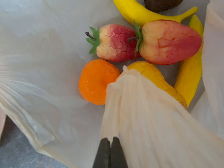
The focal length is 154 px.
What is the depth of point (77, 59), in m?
0.255
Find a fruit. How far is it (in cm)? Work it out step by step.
Pixel: (168, 42)
Edges: (143, 40), (200, 46)
Apparent size = √((200 - 143)² + (46 - 40)²) = 57 px
Real size ≈ 7.1 cm
Depth = focal length × real size / apparent size = 154 × 7.1 / 57 = 19.2 cm
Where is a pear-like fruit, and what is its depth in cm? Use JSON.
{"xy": [152, 74], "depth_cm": 19.6}
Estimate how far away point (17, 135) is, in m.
0.254
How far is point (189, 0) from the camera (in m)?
0.245
